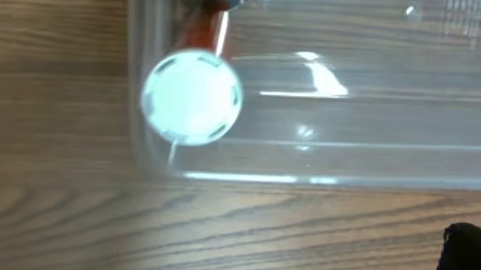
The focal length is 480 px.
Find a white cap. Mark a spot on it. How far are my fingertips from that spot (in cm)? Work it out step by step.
Where the fingertips would meet: at (202, 240), depth ≈ 9.5 cm
White cap: at (192, 95), depth ≈ 16.4 cm
Forward = object depth - fingertip depth = 16.4 - 9.5 = 6.9 cm
Right of the fingertips ≈ -0.4 cm
Down from the fingertips ≈ -2.5 cm
Total distance = √(forward² + right² + down²) = √(6.9² + (-0.4)² + (-2.5)²) = 7.3 cm
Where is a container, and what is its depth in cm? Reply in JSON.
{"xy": [455, 11], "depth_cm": 29.8}
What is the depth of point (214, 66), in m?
0.16
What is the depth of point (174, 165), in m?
0.32
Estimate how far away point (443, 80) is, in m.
0.31
